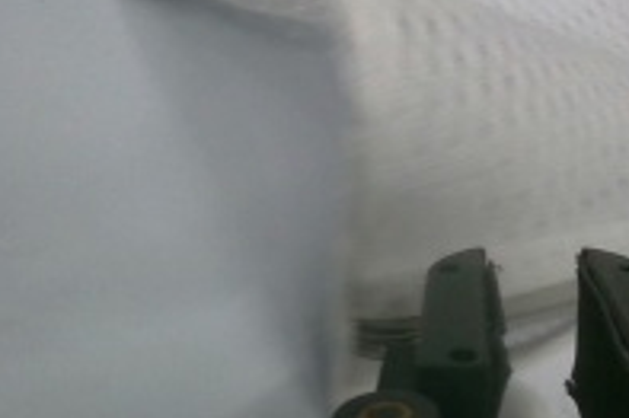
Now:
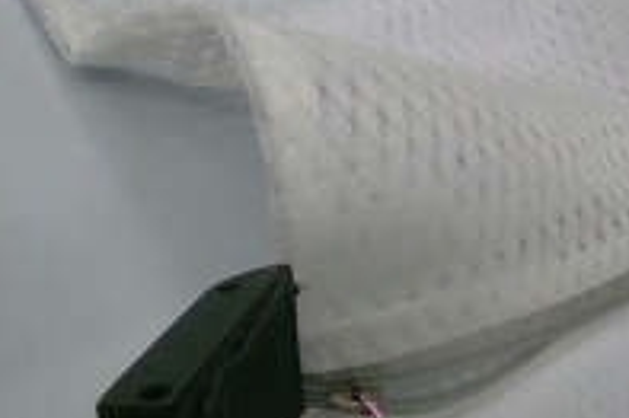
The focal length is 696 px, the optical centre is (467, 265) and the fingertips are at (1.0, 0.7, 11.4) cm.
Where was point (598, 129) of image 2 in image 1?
out of view
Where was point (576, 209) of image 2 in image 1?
out of view
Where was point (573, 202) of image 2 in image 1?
out of view
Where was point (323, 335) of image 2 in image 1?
[381, 281]
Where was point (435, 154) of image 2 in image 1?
[509, 102]
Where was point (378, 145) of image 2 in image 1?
[455, 87]
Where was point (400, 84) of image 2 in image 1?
[475, 27]
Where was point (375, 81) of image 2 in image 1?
[451, 21]
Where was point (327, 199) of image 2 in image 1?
[404, 138]
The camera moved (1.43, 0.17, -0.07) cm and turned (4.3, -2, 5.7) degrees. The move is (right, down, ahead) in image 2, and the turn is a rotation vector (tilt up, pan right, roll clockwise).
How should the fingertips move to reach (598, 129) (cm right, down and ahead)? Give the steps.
Match in image 1: out of view, so can't triangulate
Estimated depth: about 18.1 cm
Right of the camera = (x - centre x) * depth / focal length = (598 - 467) * 18.1 / 696 = 3.4 cm
Down from the camera = (y - centre y) * depth / focal length = (129 - 265) * 18.1 / 696 = -3.5 cm
Offset = (right, down, depth) - fingertips = (3.4, -3.5, 18.1) - (1.0, 0.7, 11.4) = (2.4, -4.2, 6.7) cm
Between the fingers? no
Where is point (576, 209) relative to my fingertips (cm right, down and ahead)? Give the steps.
Match in image 1: out of view, so can't triangulate
Estimated depth: about 16.9 cm
Right of the camera = (x - centre x) * depth / focal length = (576 - 467) * 16.9 / 696 = 2.6 cm
Down from the camera = (y - centre y) * depth / focal length = (209 - 265) * 16.9 / 696 = -1.4 cm
Offset = (right, down, depth) - fingertips = (2.6, -1.4, 16.9) - (1.0, 0.7, 11.4) = (1.6, -2.1, 5.5) cm
Between the fingers? no
